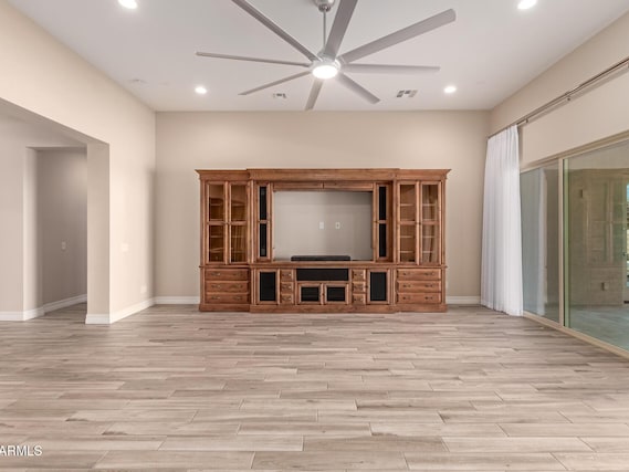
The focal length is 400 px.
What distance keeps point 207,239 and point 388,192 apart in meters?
3.05

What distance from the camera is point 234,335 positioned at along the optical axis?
189 inches

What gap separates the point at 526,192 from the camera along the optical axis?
19.3 ft

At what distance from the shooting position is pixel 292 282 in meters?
6.29

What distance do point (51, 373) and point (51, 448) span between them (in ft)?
4.88

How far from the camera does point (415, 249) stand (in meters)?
6.35

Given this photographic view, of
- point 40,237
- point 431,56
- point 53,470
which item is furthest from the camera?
point 40,237

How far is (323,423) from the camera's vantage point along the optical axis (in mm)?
2519

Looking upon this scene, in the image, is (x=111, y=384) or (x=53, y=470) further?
(x=111, y=384)

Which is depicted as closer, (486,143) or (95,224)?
(95,224)

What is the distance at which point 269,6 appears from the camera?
12.1ft

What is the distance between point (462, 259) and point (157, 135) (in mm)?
5779

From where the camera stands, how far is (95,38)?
4.33m

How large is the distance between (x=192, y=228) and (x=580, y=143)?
19.1ft

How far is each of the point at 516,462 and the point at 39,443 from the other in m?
2.66

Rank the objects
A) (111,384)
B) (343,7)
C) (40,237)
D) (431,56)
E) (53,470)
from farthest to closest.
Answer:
1. (40,237)
2. (431,56)
3. (111,384)
4. (343,7)
5. (53,470)

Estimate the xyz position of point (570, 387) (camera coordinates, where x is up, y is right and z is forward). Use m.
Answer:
(-1.19, 2.02, 3.11)

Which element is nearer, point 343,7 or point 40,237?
point 343,7

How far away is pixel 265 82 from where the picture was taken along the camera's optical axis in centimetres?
559

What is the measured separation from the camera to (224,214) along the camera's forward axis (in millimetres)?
6444

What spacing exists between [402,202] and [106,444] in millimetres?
5217

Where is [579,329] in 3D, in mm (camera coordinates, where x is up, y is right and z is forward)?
(-1112, 3142, 4673)

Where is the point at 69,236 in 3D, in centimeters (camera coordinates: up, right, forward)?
(0, -421, 684)
